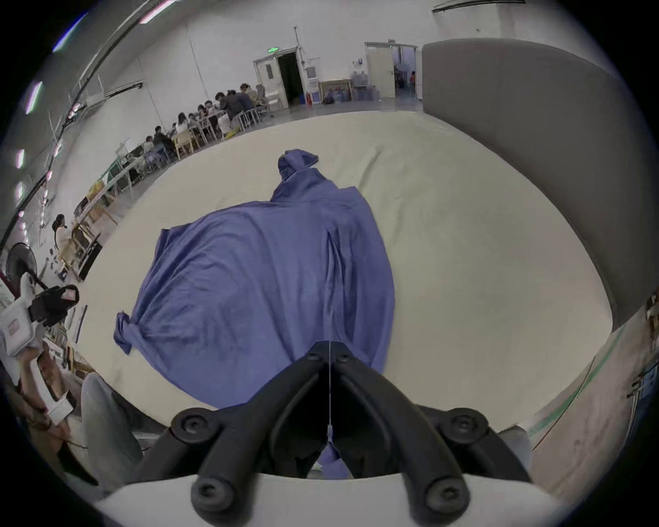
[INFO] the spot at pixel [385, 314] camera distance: 23.2cm
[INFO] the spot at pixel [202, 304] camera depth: 26.0cm
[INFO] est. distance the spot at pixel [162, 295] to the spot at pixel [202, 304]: 14.1cm
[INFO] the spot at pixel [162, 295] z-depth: 29.4cm
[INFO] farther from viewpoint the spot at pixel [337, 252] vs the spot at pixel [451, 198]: The spot at pixel [451, 198]
